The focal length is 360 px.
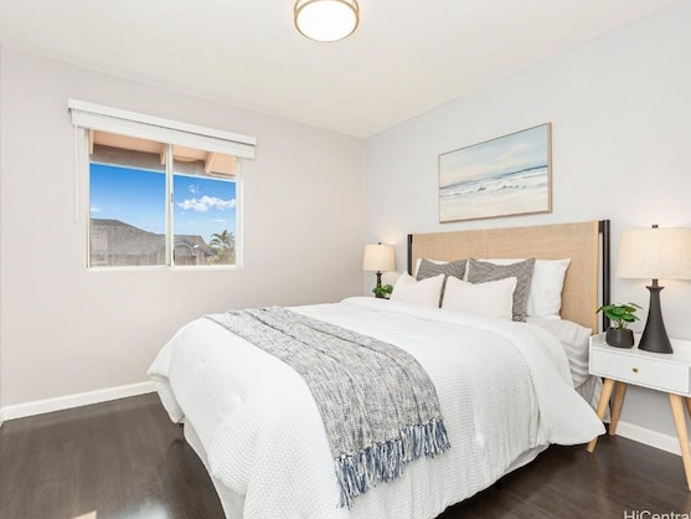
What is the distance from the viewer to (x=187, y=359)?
1963 millimetres

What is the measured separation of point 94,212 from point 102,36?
1.31m

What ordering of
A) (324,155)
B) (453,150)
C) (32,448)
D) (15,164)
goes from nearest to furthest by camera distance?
(32,448) < (15,164) < (453,150) < (324,155)

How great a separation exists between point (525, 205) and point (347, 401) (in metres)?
2.34

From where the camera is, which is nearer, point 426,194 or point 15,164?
point 15,164

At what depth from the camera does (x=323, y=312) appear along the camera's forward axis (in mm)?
2673

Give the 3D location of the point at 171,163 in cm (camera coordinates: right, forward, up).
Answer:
(-160, 325, 88)

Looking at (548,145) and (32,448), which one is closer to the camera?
(32,448)

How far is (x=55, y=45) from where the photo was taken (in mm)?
2462

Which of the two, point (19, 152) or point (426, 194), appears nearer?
point (19, 152)

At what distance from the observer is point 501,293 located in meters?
2.48

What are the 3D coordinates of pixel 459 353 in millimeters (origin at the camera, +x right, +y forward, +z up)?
(522, 1697, -432)

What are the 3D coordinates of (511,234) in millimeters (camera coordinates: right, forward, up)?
(1327, 2973, 203)

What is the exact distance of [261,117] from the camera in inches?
145

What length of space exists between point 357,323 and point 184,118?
97.1 inches

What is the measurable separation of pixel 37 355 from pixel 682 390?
4.02 m

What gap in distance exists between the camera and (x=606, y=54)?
98.0 inches

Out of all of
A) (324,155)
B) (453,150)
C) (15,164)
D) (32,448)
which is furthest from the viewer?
(324,155)

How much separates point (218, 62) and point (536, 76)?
2.44 m

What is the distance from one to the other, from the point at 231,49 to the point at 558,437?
10.3 ft

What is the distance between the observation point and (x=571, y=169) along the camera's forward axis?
2.68 metres

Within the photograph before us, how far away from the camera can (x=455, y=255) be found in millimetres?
3377

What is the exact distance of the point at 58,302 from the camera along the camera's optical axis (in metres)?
2.67
